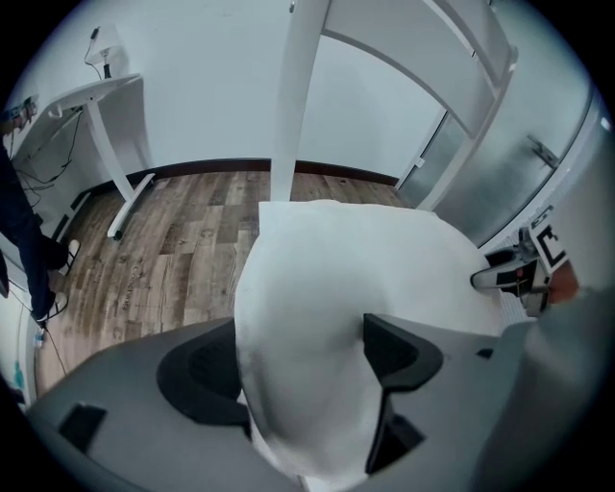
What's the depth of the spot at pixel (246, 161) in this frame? Approx. 94.8 cm
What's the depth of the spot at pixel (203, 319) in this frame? Approx. 43.6 cm
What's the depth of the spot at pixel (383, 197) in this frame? Approx. 116.2 cm
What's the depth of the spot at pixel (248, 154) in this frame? Approx. 91.2 cm
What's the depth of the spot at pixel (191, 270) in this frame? Approx. 52.5 cm
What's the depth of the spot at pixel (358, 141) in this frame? Approx. 96.1 cm
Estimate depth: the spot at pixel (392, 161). Approx. 113.6 cm
